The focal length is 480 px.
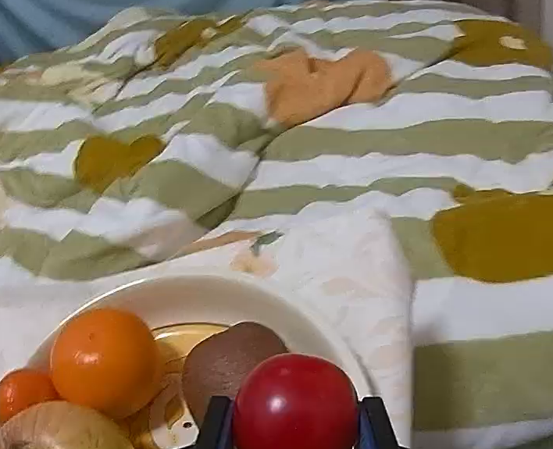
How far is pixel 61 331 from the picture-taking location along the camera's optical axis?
0.226 meters

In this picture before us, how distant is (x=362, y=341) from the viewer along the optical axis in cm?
23.2

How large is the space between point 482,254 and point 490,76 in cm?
45.8

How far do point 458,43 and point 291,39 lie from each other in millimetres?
319

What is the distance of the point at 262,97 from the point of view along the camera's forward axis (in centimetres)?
72.1

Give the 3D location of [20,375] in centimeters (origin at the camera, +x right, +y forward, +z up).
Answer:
(-13.1, 21.0, -7.2)

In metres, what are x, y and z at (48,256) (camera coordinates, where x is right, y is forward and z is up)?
(-0.289, 0.560, -0.033)

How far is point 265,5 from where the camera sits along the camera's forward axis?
1.359 metres

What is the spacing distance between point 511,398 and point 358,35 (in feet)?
2.570

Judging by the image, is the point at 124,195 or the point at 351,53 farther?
the point at 351,53

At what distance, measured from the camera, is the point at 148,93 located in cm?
93.7

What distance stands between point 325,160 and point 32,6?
1296 millimetres

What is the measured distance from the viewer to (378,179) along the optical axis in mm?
605

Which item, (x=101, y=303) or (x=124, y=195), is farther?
(x=124, y=195)

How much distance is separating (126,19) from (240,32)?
15.96 inches

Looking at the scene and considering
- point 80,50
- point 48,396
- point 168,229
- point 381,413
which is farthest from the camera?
point 80,50

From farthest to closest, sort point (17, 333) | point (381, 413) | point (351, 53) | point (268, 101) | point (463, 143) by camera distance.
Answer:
point (351, 53), point (268, 101), point (463, 143), point (17, 333), point (381, 413)

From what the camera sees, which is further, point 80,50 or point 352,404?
point 80,50

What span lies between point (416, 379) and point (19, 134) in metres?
0.874

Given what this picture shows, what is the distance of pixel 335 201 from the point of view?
1.875 ft

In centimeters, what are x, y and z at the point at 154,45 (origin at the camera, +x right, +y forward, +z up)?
(-28.1, 103.7, 42.1)

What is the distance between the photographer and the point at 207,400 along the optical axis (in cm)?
19.3

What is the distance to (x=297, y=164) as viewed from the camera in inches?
26.81
